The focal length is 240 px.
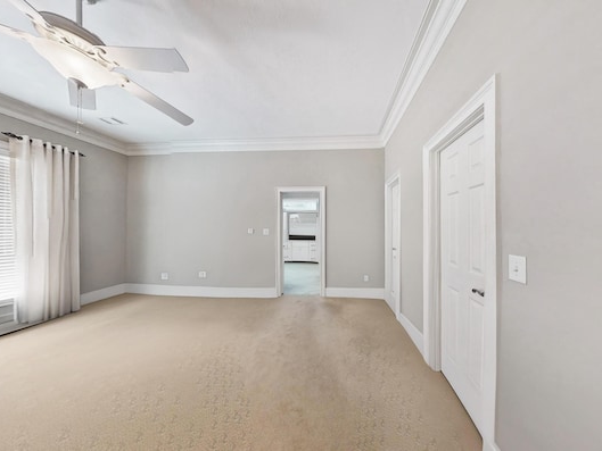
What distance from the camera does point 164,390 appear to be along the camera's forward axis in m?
1.76

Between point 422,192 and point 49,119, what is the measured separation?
4.73 m

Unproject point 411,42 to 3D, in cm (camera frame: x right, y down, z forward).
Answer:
(87, -147, 203)

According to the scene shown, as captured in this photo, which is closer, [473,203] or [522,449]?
[522,449]

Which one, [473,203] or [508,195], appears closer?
[508,195]

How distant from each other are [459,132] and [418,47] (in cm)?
91

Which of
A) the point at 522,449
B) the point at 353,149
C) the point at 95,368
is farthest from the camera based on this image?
the point at 353,149

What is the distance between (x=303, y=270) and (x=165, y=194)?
4370 mm

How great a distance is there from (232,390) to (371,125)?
11.9ft

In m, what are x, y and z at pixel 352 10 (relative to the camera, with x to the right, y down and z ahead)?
(0.34, -1.48, 1.71)

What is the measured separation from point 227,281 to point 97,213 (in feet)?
7.96

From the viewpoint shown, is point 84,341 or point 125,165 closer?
point 84,341

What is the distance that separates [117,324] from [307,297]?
2.79m

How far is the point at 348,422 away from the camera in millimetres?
1567

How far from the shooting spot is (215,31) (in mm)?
1811

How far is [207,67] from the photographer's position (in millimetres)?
2223

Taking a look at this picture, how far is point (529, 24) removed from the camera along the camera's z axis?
1.06 meters

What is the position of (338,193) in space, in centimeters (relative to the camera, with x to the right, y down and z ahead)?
(61, -55, 424)

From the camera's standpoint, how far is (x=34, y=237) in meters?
2.84

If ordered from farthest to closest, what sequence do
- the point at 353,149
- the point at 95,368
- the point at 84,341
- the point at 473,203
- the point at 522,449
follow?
1. the point at 353,149
2. the point at 84,341
3. the point at 95,368
4. the point at 473,203
5. the point at 522,449

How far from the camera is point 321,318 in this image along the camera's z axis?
3290 millimetres

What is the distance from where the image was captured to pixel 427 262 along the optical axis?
2199mm

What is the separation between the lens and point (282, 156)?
167 inches
